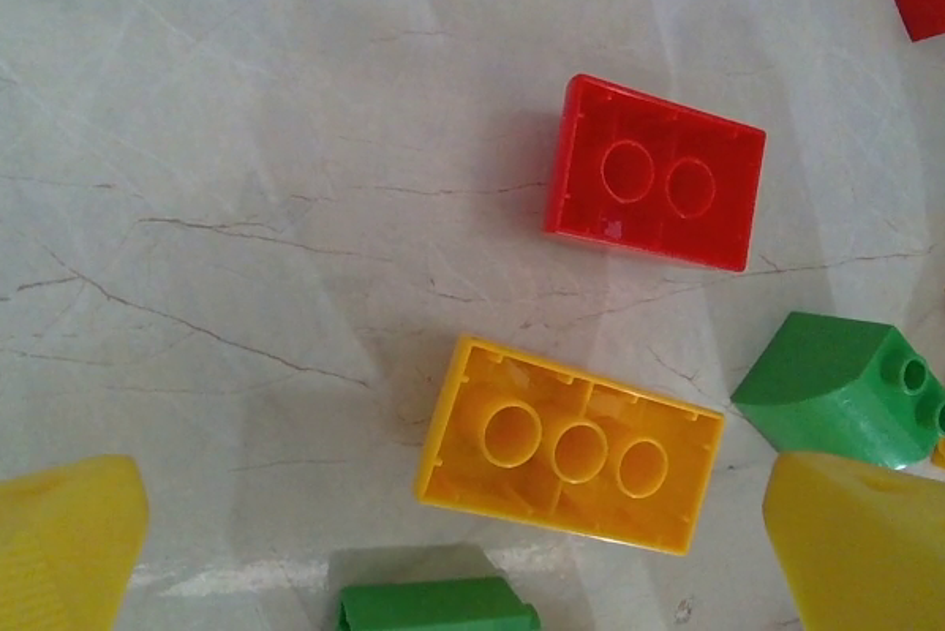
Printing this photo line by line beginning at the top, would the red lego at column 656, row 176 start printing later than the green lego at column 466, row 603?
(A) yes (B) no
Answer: (B) no
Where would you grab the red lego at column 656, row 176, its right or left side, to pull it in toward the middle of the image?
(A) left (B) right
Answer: (A) left
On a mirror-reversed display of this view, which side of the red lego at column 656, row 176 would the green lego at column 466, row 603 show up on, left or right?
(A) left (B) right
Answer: (B) right
